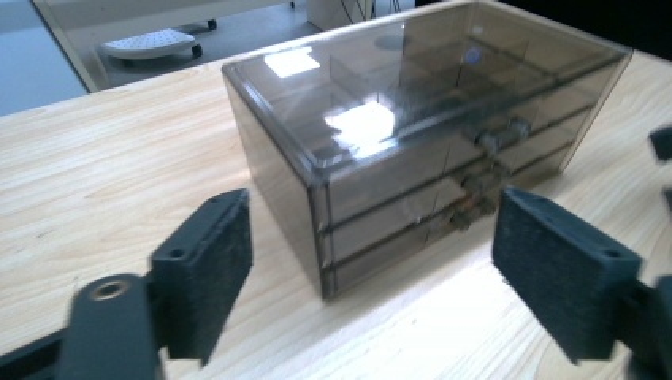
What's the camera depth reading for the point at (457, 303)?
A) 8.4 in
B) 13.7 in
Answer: A
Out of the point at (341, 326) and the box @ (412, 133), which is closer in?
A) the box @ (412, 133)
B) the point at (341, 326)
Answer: A
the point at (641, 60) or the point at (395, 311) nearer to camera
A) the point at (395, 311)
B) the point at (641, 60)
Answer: A
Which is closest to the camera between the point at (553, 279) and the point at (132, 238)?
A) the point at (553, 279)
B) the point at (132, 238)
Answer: A
